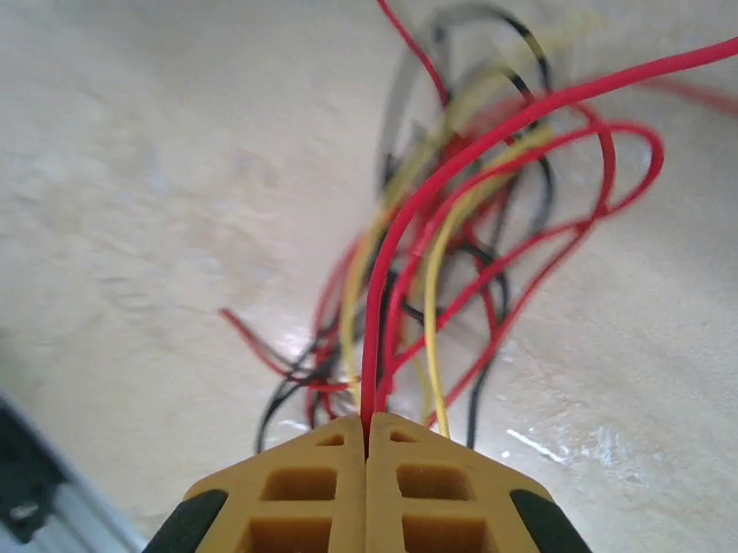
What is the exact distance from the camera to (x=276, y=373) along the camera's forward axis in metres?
0.252

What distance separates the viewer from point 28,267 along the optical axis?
13.05 inches

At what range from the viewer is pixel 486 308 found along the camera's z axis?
8.13 inches

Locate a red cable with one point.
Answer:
(378, 277)

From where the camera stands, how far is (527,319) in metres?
0.200

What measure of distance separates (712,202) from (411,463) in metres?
0.171

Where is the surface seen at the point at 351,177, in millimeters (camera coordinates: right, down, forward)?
(-8, -48, 230)

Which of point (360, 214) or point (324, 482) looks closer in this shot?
point (324, 482)

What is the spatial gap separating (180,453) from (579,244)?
0.846 feet

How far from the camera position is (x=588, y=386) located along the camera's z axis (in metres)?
0.192

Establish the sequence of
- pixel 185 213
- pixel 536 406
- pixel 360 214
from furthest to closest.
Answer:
pixel 185 213
pixel 360 214
pixel 536 406

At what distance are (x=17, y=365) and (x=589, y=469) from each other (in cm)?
39.0

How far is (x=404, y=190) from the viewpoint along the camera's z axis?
218 millimetres

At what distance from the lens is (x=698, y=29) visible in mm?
172

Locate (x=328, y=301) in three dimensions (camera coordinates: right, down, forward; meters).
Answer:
(-0.020, 0.014, 0.238)

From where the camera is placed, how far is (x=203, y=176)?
265 mm

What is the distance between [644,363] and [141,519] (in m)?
0.313

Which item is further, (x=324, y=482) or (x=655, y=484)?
(x=655, y=484)
